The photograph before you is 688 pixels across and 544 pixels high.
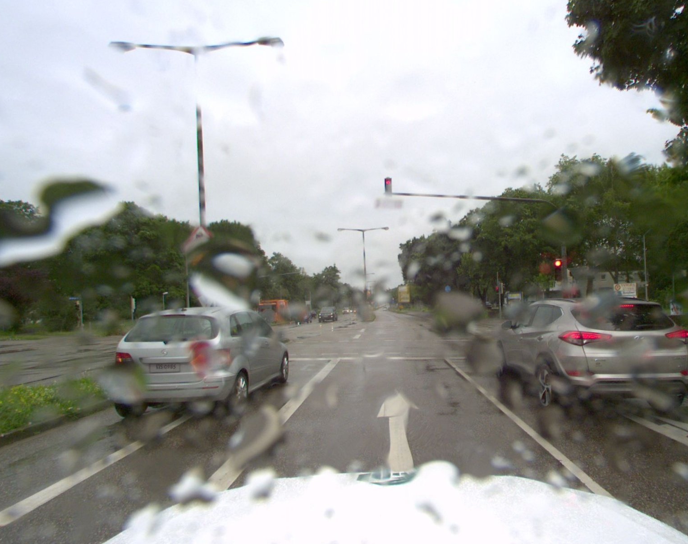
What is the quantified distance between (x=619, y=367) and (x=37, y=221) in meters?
85.9

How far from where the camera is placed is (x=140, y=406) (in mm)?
6190

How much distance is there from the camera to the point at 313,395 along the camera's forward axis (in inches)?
296

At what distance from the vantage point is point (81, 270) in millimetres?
59283

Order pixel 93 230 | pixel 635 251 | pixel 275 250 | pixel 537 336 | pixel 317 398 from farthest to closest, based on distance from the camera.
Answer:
pixel 93 230, pixel 635 251, pixel 275 250, pixel 317 398, pixel 537 336

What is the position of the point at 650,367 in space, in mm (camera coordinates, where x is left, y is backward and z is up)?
(-3960, -5176, -1207)

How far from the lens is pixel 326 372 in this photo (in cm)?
1031

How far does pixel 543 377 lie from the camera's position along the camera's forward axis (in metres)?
5.64

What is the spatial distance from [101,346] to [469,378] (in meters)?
6.85

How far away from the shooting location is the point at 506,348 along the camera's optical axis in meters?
8.08

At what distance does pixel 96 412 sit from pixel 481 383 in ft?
21.9

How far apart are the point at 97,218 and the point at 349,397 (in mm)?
63624

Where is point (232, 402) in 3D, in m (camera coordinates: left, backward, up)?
(1.49, -6.10, -1.79)

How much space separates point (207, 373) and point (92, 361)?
1480 millimetres

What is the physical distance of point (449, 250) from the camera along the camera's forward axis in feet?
166

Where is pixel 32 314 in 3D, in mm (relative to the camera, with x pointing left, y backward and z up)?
(31316, -47879, -4474)

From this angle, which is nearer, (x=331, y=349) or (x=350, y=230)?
(x=331, y=349)

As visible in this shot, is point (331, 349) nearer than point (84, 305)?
Yes

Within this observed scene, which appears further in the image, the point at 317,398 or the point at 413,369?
the point at 413,369

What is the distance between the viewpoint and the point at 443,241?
179ft

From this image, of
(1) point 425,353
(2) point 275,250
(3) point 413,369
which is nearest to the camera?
(3) point 413,369

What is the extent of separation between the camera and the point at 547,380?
5.61m

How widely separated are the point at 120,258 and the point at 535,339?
208ft
